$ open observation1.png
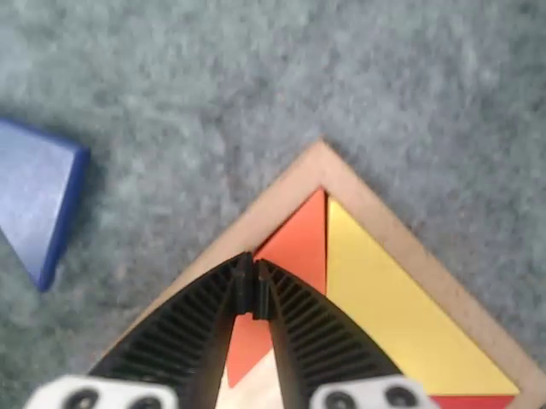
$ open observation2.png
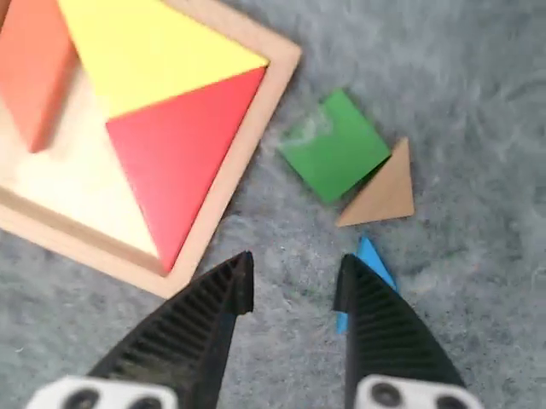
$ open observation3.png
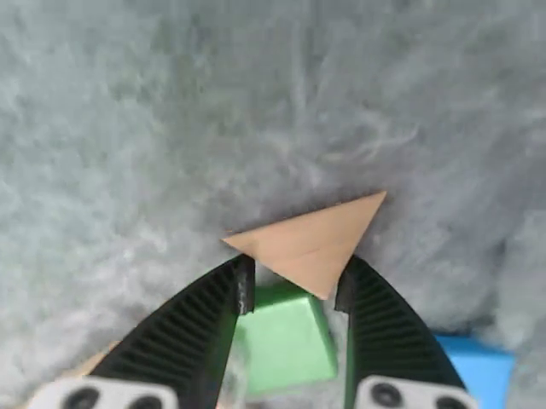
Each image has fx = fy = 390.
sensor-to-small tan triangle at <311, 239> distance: 0.110 metres.
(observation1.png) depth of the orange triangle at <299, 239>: 0.119 metres.
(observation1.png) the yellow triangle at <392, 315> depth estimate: 0.125 metres.
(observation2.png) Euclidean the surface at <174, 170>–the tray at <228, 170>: 0.022 metres.
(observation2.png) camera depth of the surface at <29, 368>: 0.193 metres.
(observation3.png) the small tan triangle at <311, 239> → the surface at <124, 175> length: 0.058 metres.
